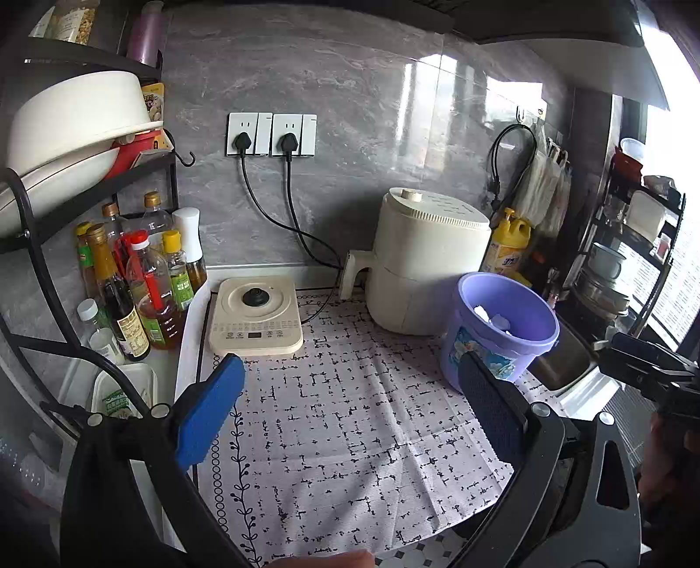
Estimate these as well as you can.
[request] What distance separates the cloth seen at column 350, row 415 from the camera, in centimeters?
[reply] 36.6 cm
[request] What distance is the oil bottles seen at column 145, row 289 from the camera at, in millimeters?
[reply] 334 mm
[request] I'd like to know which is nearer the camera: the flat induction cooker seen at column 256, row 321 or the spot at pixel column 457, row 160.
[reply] the flat induction cooker seen at column 256, row 321
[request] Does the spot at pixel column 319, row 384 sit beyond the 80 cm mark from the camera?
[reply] nope
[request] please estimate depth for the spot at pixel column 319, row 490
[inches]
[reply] 10.2 in
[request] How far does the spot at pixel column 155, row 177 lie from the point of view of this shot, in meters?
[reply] 0.408 m
